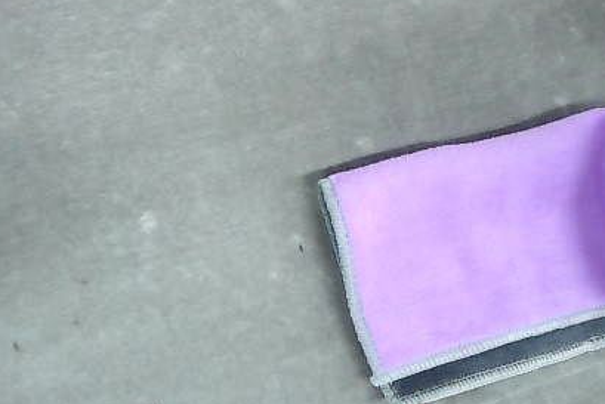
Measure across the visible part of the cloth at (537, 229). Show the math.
Real size ≈ 13.0 cm
Opposite edges: (511, 133), (571, 356)
Apparent size = √((571 − 511)² + (356 − 133)²) = 231 px
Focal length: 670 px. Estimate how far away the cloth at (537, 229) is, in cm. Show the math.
Depth = focal length × real size / apparent size = 670 × 13.0 / 231 = 37.7 cm
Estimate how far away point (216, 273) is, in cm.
34.8
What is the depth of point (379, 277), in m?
0.35
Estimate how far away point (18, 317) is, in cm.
32.4
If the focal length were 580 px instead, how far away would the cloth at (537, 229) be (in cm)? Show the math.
Depth = focal length × real size / apparent size = 580 × 13.0 / 231 = 32.6 cm
